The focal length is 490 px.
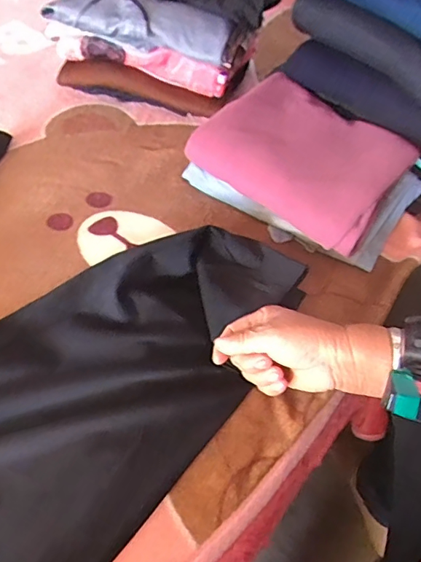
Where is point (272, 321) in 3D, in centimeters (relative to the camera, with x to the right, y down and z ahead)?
(5.7, 3.7, 44.9)

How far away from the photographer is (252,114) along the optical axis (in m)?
0.592

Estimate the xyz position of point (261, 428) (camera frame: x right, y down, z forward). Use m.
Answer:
(0.048, 0.140, 0.465)

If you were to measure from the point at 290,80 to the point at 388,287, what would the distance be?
29.2 centimetres

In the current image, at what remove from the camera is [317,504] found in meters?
0.783

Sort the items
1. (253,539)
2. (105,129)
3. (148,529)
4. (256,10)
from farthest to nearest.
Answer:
(105,129), (256,10), (253,539), (148,529)

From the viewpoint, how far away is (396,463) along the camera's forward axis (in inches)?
25.27

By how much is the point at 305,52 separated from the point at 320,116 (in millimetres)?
88

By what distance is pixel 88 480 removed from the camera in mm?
399

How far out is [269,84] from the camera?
61.5cm

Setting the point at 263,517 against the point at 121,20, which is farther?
the point at 121,20

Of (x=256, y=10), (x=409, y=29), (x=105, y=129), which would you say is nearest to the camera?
(x=409, y=29)

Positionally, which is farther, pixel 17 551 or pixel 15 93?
pixel 15 93

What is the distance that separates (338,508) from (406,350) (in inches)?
22.37

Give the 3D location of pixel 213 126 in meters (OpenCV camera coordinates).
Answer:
(0.004, -0.177, 0.566)

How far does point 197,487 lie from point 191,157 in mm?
376

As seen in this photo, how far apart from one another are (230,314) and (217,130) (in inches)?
8.59

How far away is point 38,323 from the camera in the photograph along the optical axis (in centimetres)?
49.8

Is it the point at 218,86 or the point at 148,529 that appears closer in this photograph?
the point at 148,529

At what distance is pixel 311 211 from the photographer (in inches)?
21.20

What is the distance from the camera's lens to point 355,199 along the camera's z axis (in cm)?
53.2

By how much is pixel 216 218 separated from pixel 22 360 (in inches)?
11.07

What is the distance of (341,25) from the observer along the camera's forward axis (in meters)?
0.581
